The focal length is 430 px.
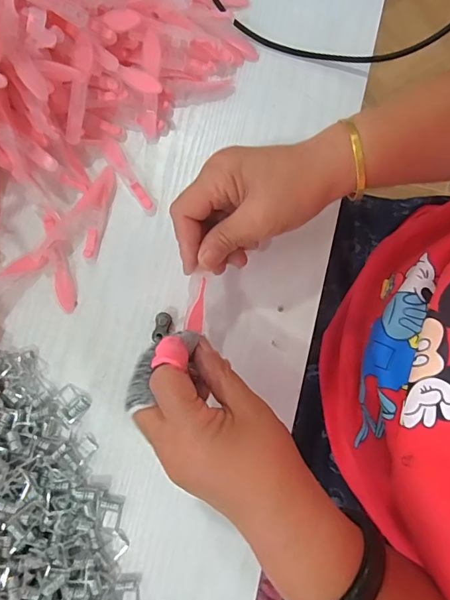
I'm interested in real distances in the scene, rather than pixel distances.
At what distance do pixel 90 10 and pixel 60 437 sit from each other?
0.324m

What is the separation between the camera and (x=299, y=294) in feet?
1.096

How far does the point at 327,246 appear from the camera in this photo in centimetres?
33.0

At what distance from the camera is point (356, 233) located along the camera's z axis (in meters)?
0.490

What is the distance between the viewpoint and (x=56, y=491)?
1.060 feet

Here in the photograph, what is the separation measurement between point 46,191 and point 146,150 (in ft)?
0.281

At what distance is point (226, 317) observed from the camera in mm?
335

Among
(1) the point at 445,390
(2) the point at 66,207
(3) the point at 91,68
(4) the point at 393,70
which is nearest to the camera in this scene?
(1) the point at 445,390

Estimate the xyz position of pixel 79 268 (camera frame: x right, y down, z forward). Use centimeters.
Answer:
(-11.4, -2.8, 34.8)

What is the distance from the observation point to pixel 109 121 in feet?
1.154

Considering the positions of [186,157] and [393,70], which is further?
[393,70]

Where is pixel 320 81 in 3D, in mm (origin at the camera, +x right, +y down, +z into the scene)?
(83, -192, 351)

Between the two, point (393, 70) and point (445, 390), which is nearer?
point (445, 390)

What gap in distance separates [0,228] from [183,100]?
7.21 inches

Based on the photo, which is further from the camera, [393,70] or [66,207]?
[393,70]

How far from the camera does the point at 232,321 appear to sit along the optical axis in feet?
1.099

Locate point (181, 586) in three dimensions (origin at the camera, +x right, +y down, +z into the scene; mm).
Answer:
(-29, 200, 322)

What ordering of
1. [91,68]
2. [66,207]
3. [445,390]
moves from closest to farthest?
[445,390] < [91,68] < [66,207]

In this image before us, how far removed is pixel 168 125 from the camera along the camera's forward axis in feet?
1.161

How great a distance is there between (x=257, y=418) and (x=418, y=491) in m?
0.109

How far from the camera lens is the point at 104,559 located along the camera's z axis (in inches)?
12.61

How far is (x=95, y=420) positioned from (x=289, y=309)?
0.554 ft

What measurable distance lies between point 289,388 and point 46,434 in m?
0.181
